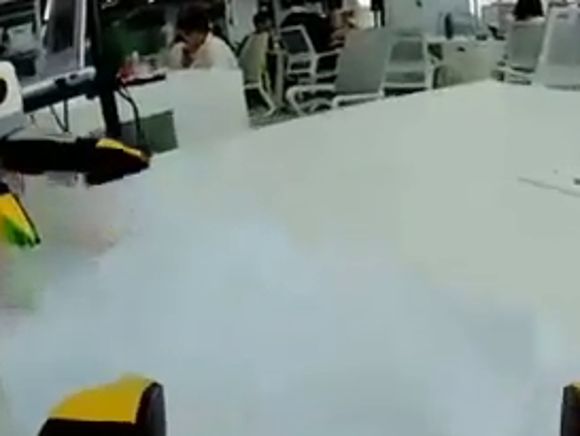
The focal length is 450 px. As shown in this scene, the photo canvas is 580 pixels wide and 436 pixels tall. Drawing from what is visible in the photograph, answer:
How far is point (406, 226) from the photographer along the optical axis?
0.336 metres

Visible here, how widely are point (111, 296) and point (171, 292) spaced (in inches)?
1.80

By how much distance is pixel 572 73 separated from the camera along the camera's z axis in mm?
1767

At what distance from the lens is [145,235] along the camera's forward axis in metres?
0.387

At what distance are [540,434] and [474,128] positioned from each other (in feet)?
1.725

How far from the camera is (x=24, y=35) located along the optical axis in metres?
3.831

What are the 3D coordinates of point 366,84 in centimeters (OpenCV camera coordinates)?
(38.8, -69.7, 223.1)

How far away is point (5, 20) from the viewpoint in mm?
3829

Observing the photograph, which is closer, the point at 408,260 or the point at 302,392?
the point at 302,392

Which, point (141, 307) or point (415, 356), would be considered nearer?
point (415, 356)

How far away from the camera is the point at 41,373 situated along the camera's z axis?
0.221m

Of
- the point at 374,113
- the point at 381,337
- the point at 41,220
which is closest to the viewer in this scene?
the point at 381,337

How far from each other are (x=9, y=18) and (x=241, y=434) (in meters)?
5.273

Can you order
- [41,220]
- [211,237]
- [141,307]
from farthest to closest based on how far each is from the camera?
[41,220] → [211,237] → [141,307]

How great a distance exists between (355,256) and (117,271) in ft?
0.594

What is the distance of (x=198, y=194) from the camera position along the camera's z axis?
1.530 ft

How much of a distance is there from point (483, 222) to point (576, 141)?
0.286 metres

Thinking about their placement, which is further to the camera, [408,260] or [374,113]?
[374,113]

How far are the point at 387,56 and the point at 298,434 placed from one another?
7.437 ft

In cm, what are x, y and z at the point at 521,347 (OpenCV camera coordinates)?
(11.2, 6.7, 19.4)

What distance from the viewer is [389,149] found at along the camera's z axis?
0.537m

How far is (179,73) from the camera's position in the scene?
2313 mm

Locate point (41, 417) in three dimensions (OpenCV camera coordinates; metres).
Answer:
(-0.131, 0.103, 0.188)
